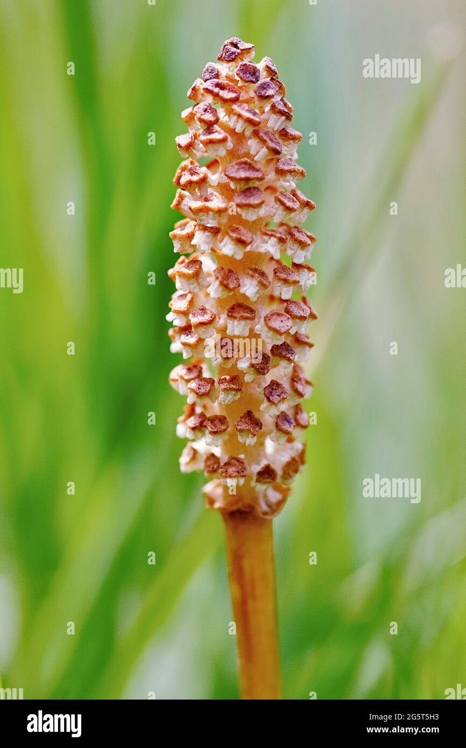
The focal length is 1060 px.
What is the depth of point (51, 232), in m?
0.079
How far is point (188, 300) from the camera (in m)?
0.064
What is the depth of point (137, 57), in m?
0.079
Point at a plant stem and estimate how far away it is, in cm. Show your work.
Position in the image: (253, 602)
Opposite edges: (246, 512), (262, 698)
Size in the image = √((262 - 246)² + (698 - 512)²) = 187 px
Real size ≈ 1.2 cm
Depth = focal length × real size / size in the image = 1060 × 1.2 / 187 = 6.8 cm
